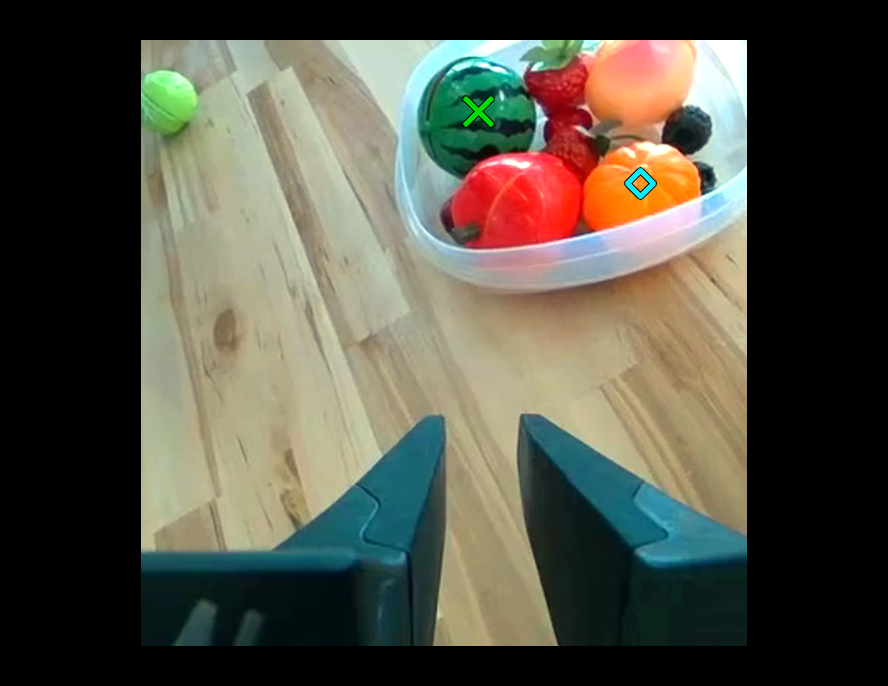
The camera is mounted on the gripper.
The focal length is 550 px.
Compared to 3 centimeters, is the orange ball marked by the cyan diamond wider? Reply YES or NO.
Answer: YES
